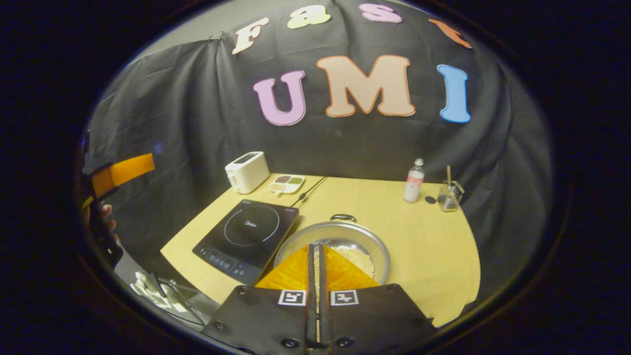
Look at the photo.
white toaster (x, y)	<246, 172>
table in frame	Yes
more remote of the spot at pixel <274, 76> and the black induction cooktop	spot at pixel <274, 76>
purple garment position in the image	Not in the image
